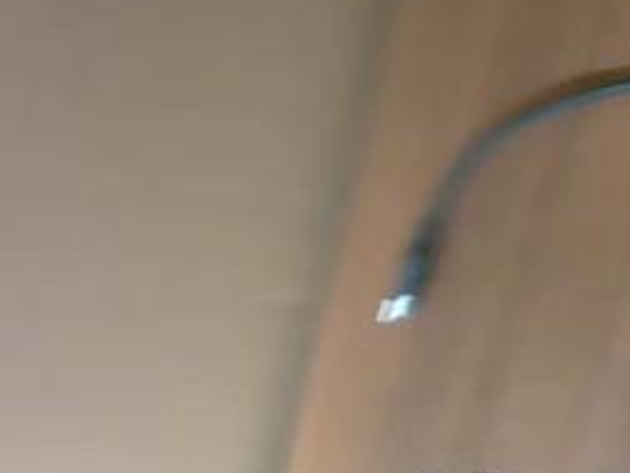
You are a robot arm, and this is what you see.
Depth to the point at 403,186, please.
approx. 0.366m
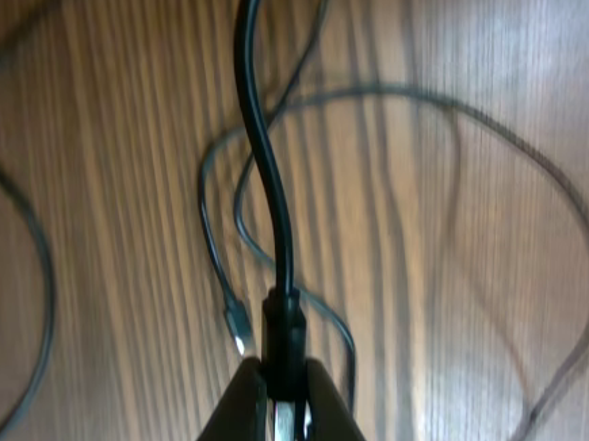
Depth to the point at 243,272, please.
approx. 0.200m
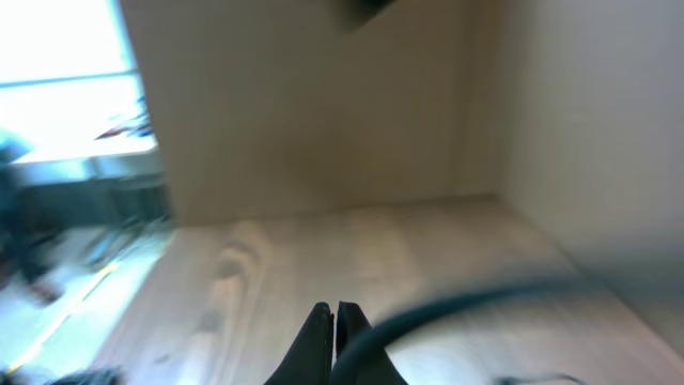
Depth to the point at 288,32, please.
approx. 0.677m
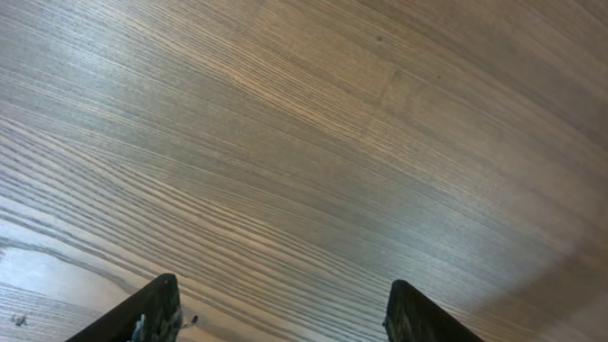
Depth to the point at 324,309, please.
approx. 0.436m
